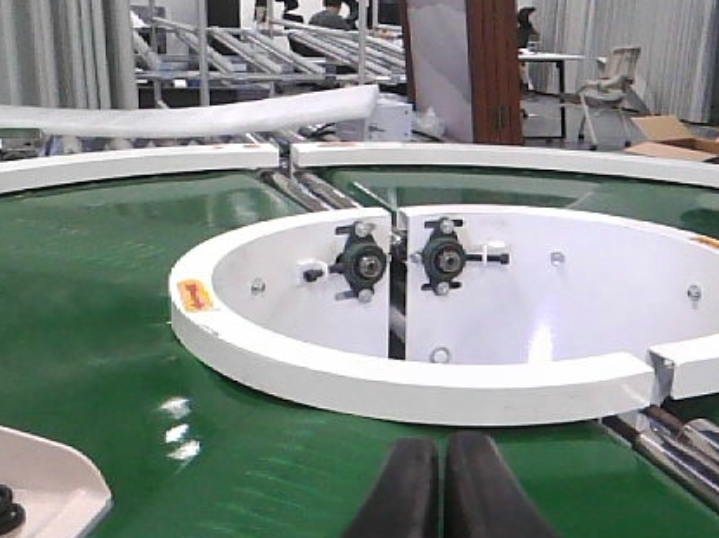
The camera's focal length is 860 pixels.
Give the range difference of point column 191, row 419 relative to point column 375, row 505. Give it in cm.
53.7 centimeters.
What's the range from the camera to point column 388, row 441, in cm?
60.0 centimeters.
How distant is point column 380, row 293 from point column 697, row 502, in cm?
62.4 centimeters.
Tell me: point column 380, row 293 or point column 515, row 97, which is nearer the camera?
Point column 380, row 293.
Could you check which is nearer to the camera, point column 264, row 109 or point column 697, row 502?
Point column 697, row 502.
